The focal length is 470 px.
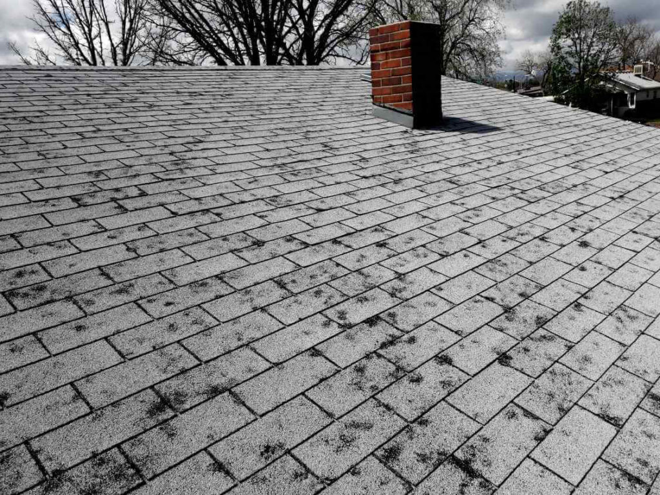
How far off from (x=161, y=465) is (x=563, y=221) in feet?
11.0

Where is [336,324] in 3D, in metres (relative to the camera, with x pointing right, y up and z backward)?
(0.03, -0.36, -2.20)

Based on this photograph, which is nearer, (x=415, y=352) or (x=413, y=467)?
(x=413, y=467)

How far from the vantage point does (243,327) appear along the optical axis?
2105 mm

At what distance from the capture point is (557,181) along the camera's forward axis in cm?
456

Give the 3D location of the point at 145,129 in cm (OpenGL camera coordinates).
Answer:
(-177, 113, -447)

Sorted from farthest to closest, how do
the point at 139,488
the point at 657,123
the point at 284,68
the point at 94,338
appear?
the point at 657,123 → the point at 284,68 → the point at 94,338 → the point at 139,488

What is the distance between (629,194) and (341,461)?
4239 millimetres

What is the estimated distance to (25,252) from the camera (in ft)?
7.84

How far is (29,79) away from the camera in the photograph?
18.1 feet

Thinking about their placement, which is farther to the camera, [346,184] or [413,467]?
[346,184]

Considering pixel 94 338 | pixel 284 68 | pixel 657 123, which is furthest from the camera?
pixel 657 123

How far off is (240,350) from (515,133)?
5.52 m

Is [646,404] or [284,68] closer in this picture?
[646,404]

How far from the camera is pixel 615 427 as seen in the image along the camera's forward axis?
1.80 m

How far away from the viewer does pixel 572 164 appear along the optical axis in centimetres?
515

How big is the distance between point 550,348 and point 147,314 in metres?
1.88

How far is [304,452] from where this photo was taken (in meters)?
1.54

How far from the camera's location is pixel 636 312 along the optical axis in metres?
2.58

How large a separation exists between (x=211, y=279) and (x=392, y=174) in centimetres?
234

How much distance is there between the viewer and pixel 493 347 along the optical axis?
2.16 metres

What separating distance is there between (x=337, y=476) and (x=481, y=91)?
8.86 metres

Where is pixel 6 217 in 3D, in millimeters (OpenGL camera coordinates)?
(-1860, 172, -2678)
